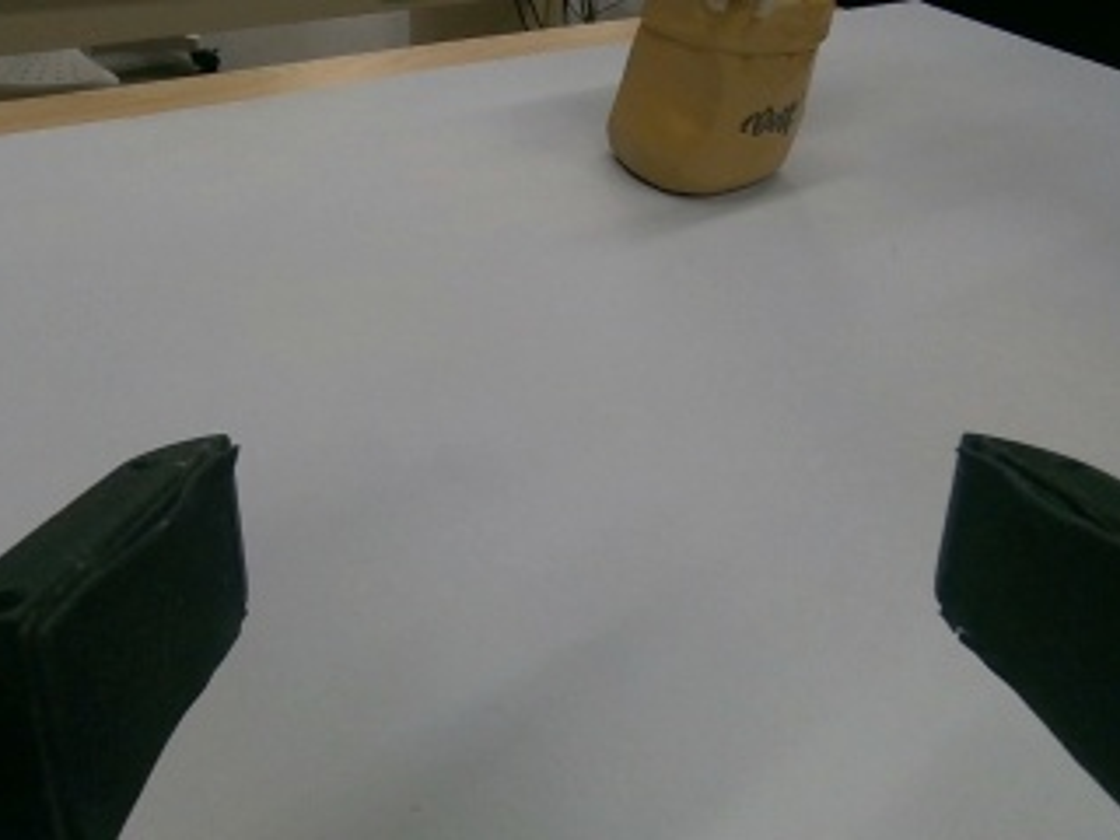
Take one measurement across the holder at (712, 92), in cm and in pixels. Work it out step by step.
Real span ≈ 7.7 cm
Edges: (629, 60), (803, 112)
Apparent span = sqrt((803 - 629)^2 + (112 - 60)^2) = 182 px
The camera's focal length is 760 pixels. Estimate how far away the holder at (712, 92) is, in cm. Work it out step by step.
Depth = focal length * real span / apparent span = 760 * 7.7 / 182 = 32.2 cm
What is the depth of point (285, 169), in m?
0.322
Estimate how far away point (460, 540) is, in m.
0.188
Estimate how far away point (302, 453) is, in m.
0.205
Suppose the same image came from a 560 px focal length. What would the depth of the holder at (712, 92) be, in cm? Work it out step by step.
Depth = focal length * real span / apparent span = 560 * 7.7 / 182 = 23.7 cm
